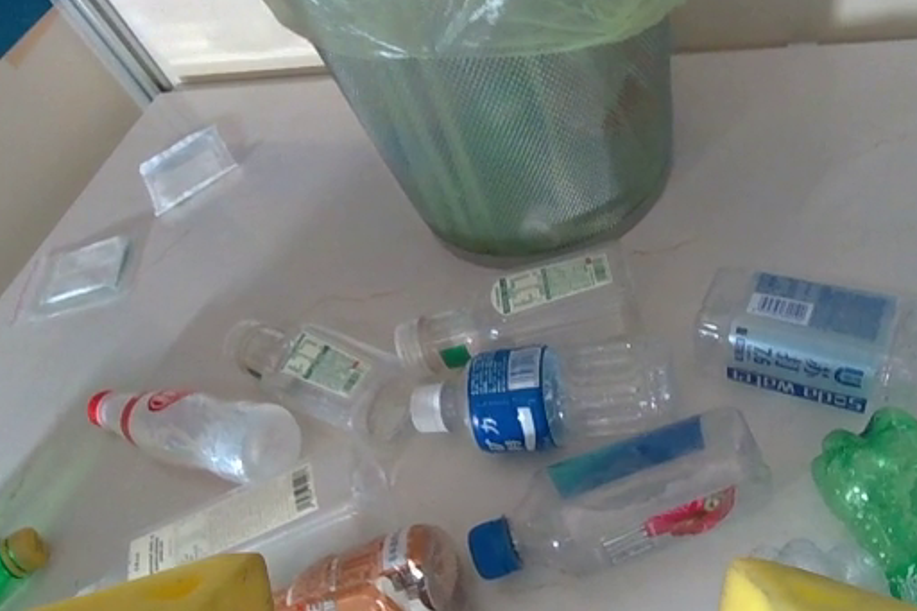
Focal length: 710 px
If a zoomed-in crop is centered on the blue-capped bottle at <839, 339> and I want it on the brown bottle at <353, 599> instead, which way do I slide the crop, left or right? left
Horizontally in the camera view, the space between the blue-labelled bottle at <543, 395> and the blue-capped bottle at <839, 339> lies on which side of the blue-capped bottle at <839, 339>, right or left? left
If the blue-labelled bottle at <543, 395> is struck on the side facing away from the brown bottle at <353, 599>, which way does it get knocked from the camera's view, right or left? left
